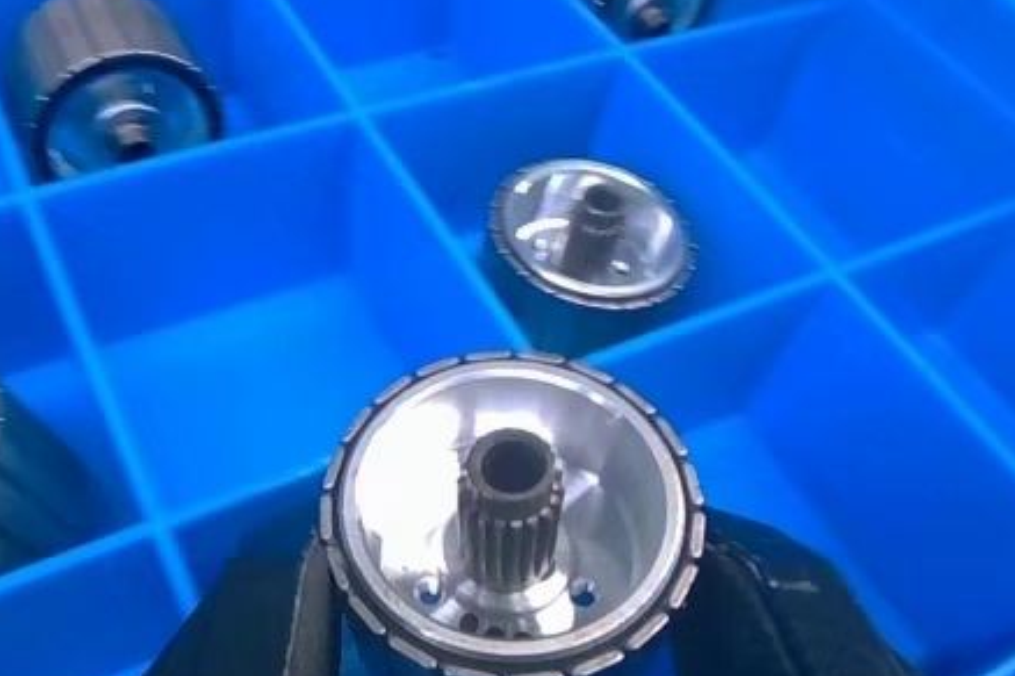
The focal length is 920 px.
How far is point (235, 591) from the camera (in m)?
0.08
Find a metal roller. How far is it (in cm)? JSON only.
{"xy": [512, 526], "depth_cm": 7.7}
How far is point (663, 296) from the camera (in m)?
0.14
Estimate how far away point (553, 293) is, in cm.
13.9
